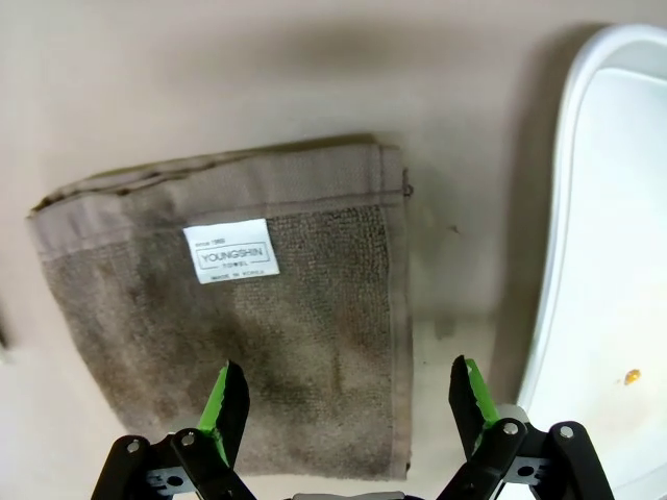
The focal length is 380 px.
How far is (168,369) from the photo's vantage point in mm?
156

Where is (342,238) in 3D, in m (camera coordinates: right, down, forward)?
(0.003, -0.007, 0.129)

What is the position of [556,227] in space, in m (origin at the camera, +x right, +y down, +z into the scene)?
(0.074, -0.010, 0.112)

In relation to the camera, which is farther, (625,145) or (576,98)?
(625,145)

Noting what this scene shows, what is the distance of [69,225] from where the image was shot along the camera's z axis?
125 millimetres

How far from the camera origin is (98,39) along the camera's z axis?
0.114m

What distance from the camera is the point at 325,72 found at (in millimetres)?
121

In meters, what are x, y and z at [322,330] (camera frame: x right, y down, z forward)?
(-0.004, 0.029, 0.149)

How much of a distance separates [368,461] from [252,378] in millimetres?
75

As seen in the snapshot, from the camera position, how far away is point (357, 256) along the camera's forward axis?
0.435 feet

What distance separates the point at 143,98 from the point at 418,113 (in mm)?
102

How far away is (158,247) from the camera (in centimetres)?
13.1

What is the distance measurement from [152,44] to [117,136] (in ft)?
0.129

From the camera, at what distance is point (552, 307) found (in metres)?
0.124

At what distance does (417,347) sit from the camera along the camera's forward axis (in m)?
0.163

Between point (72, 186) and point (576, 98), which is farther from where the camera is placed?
point (72, 186)

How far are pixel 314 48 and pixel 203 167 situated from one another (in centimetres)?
5.7

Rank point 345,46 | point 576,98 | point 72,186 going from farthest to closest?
point 72,186 > point 345,46 > point 576,98

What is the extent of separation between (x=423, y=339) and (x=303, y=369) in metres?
0.053

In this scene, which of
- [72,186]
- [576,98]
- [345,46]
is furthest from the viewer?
[72,186]

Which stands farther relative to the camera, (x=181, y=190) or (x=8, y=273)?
(x=8, y=273)

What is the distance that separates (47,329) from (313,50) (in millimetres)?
195

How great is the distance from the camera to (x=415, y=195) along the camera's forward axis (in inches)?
5.35
